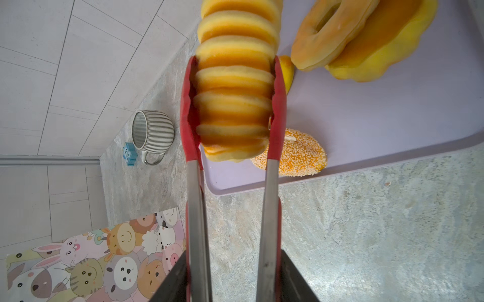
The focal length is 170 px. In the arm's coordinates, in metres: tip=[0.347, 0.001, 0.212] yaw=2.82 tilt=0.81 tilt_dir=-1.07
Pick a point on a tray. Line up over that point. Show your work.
Tray: at (414, 114)
Going straight down, the gripper lands at: (312, 204)
Offset right in the image ≈ 0.107 m
Offset up in the image ≈ 0.104 m
Image right, in the arm's axes = (cos(yaw), sin(yaw)) = (cos(2.82), sin(2.82)) = (-0.949, 0.316)
Image up, in the arm's axes = (-sin(yaw), cos(yaw)) = (-0.316, -0.949)
Move = offset right × image right + offset up × image up = 0.107 × (-0.949, 0.316) + 0.104 × (-0.316, -0.949) = (-0.134, -0.065) m
Goal = tip + move = (0.347, 0.001) + (-0.134, -0.065) = (0.213, -0.064) m
Distance to move = √((-0.134)² + (-0.065)²) = 0.149 m
Lined up before the move (within 0.02 m)? 0.149 ≥ 0.02, so no
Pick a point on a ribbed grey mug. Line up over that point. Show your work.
Ribbed grey mug: at (152, 129)
Going straight down, the gripper lands at: (312, 204)
Offset right in the image ≈ -0.318 m
Offset up in the image ≈ 0.135 m
Image right, in the arm's axes = (cos(yaw), sin(yaw)) = (cos(2.82), sin(2.82)) = (-0.949, 0.316)
Image up, in the arm's axes = (-sin(yaw), cos(yaw)) = (-0.316, -0.949)
Move = offset right × image right + offset up × image up = -0.318 × (-0.949, 0.316) + 0.135 × (-0.316, -0.949) = (0.259, -0.229) m
Goal = tip + move = (0.347, 0.001) + (0.259, -0.229) = (0.606, -0.228) m
Distance to move = √(0.259² + (-0.229)²) = 0.346 m
Lined up before the move (within 0.02 m)? 0.346 ≥ 0.02, so no
